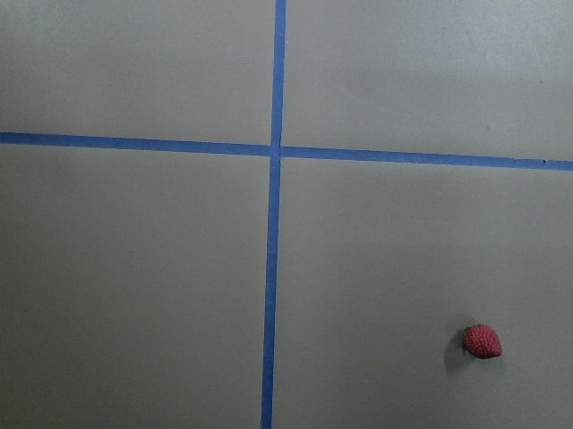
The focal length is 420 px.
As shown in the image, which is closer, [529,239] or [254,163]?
[254,163]

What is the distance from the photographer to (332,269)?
0.389m

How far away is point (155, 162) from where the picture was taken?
37.3 centimetres

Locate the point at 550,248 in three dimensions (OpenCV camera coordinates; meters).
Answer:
(0.259, 0.032, 0.409)

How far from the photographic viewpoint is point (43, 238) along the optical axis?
0.365 m

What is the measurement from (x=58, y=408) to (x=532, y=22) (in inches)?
22.51

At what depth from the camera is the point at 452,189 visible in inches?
15.72

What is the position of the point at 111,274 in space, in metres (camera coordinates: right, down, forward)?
(-0.156, 0.052, 0.371)

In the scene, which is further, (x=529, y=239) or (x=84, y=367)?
(x=529, y=239)

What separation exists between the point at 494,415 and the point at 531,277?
0.458 feet

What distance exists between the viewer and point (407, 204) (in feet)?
1.297

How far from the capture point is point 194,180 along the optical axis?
0.377 m

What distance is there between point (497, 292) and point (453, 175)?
0.122 metres

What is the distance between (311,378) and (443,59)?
327mm

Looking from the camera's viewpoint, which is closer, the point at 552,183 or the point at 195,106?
the point at 195,106

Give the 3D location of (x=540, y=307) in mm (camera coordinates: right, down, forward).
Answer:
(249, 89, 408)

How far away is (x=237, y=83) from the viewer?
1.244 feet

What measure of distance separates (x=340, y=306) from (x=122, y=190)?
0.738ft

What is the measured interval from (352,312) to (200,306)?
0.140m

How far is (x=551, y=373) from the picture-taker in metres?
0.410

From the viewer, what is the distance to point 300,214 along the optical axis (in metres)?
0.386
